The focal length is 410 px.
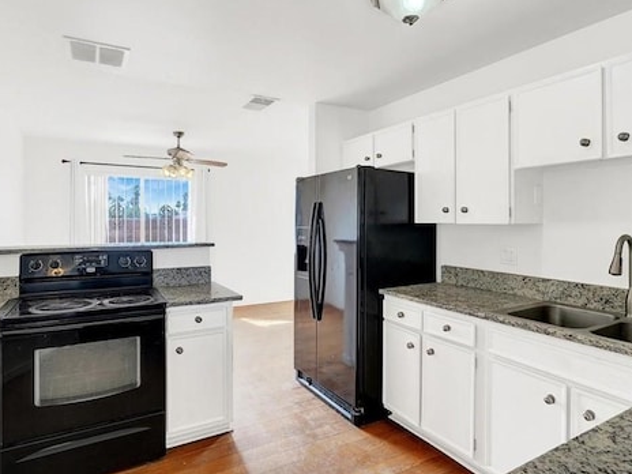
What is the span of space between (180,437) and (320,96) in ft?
8.90

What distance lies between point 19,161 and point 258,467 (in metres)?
4.76

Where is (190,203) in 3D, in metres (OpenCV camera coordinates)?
(-1.92, -0.52, 6.23)

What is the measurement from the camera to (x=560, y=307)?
2317 millimetres

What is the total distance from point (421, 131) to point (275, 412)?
2290 millimetres

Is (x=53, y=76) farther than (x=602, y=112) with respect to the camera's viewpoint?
Yes

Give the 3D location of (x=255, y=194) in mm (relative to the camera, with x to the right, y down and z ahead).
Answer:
(-990, -707, 6661)

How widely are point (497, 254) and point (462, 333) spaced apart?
757 millimetres

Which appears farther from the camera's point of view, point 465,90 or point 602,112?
point 465,90

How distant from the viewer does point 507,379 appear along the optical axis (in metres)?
2.04

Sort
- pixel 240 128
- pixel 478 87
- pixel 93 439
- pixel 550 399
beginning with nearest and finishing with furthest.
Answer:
pixel 550 399 < pixel 93 439 < pixel 478 87 < pixel 240 128

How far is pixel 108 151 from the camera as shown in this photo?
567cm

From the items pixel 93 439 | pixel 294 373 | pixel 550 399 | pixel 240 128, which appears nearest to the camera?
pixel 550 399

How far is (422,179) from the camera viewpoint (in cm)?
292

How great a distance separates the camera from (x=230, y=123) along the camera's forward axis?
4.55 m

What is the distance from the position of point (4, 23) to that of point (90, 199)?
3.73 metres

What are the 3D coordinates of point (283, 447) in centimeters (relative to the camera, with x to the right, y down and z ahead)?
(-20, 129, 257)

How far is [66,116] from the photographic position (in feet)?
13.8

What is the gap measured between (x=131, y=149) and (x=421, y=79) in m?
4.39

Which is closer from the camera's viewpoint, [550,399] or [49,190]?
[550,399]

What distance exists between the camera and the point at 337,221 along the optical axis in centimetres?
297

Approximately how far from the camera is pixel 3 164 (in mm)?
3999

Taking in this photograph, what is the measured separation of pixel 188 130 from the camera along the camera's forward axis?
4.90 metres
